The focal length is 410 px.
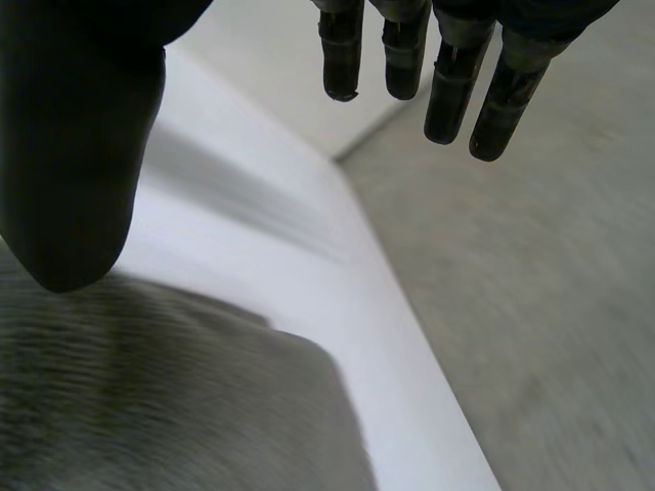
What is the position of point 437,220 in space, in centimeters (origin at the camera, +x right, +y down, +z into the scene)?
(20.8, -4.0, 74.0)

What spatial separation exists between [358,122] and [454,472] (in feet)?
2.15

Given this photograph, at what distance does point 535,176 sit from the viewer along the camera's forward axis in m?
0.66

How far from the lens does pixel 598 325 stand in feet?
1.80

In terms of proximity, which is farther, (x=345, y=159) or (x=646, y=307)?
(x=345, y=159)

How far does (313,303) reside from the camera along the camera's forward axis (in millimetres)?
457

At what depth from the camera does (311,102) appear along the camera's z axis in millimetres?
782

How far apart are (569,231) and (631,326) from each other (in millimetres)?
153

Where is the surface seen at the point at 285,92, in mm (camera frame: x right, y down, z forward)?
(-72, -277, 746)

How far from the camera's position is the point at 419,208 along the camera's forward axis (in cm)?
77.1

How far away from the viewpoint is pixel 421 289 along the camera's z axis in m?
0.72

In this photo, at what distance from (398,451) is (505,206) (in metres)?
0.44

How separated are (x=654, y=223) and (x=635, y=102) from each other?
194mm

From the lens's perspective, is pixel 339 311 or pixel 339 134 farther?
pixel 339 134

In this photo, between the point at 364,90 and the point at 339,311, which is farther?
the point at 364,90

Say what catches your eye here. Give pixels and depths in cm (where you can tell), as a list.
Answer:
- cloth (175, 398)
- white desk (338, 276): 55.4 cm

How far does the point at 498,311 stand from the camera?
63.1cm

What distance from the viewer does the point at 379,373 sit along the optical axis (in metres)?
0.48
